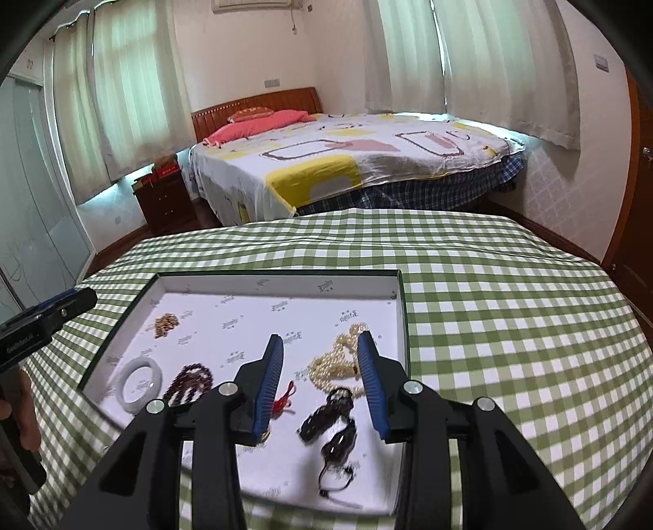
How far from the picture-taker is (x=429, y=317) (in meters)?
0.230

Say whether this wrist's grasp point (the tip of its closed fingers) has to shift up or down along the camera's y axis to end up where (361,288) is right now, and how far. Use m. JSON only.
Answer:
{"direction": "up", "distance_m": 0.028}

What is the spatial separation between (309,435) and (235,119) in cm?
231.5

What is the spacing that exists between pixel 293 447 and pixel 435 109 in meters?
1.829

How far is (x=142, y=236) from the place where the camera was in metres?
1.983

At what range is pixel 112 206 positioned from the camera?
172.4cm

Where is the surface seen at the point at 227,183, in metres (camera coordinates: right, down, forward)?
(-0.290, -0.311, 0.724)

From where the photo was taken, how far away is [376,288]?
0.250m

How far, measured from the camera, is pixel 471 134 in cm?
89.6

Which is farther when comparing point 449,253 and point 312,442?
point 449,253

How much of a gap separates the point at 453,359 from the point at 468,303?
0.075 m

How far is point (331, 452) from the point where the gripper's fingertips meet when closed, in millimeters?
79

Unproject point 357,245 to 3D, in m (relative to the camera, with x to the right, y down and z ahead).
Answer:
(0.052, -0.046, 0.327)

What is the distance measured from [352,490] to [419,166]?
28.77 inches

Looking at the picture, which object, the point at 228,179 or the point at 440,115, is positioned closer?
the point at 228,179

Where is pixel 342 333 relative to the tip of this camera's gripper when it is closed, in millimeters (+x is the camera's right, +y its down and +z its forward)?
(21, 12, 92)

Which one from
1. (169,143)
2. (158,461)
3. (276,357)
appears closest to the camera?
(158,461)

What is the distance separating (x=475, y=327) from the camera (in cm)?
20.7

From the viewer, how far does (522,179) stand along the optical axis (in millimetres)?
1012

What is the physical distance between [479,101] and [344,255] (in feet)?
4.821

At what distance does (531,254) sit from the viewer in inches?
11.67

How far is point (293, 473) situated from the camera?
137 millimetres

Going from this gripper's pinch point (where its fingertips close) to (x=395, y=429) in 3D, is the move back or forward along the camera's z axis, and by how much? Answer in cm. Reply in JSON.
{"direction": "back", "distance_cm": 6.6}

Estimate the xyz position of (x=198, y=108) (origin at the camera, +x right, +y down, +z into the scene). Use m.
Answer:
(-1.150, -1.650, 1.771)

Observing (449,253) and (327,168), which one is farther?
(327,168)

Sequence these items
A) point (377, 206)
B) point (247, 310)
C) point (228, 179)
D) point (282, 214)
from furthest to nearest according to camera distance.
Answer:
point (228, 179), point (377, 206), point (282, 214), point (247, 310)

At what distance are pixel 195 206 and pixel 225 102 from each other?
1094 millimetres
